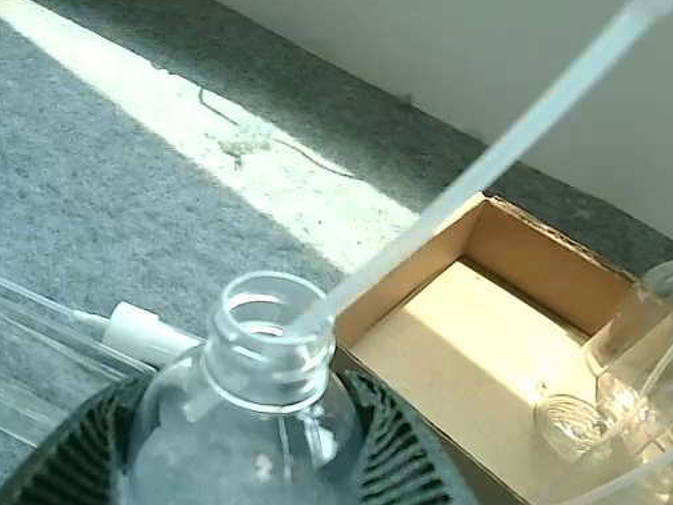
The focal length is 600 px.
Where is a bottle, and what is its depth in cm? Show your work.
Location: (240, 485)
Edge pixels: (132, 431), (361, 431)
Size in pixels = 361 - 132 = 229 px
Real size: about 4.1 cm
Depth = focal length * real size / size in pixels = 600 * 4.1 / 229 = 10.7 cm
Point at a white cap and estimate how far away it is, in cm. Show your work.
Location: (136, 332)
Edge pixels: (142, 360), (159, 319)
Size in pixels = sqrt((159 - 142)^2 + (360 - 319)^2) = 44 px
Real size: about 1.8 cm
Depth = focal length * real size / size in pixels = 600 * 1.8 / 44 = 24.5 cm
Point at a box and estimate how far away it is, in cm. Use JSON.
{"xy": [473, 331], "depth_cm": 30.4}
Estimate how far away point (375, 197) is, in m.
0.377
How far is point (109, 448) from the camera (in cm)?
9.8
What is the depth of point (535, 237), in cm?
31.7
